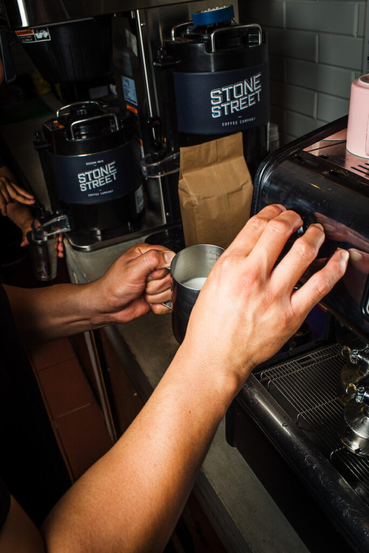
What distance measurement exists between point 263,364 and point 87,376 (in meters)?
1.64

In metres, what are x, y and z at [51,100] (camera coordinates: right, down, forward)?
(-0.82, -1.08, 2.84)

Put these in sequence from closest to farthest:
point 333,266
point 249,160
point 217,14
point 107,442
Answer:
point 333,266
point 217,14
point 249,160
point 107,442

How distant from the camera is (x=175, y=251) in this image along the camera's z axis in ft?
3.88

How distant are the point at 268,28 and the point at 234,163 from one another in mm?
850

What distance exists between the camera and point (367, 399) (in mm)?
578

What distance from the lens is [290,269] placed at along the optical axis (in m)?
0.51

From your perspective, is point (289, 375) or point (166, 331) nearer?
point (289, 375)

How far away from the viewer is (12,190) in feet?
5.93

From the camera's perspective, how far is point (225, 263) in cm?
53

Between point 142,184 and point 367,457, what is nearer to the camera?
point 367,457

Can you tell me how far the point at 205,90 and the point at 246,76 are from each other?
10cm

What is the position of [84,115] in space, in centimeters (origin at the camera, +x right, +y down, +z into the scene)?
(-27, -43, 123)

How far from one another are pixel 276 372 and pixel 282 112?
126 cm

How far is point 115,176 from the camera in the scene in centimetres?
124

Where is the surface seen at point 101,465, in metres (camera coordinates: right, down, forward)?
(-0.09, 0.21, 0.51)

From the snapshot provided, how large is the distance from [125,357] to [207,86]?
0.66 meters

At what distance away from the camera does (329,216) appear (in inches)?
22.3

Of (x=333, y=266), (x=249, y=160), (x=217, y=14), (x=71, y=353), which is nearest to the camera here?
(x=333, y=266)

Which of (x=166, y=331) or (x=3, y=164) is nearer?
(x=166, y=331)

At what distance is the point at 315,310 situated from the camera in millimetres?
908

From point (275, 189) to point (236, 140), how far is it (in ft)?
1.31

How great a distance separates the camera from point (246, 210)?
42.1 inches
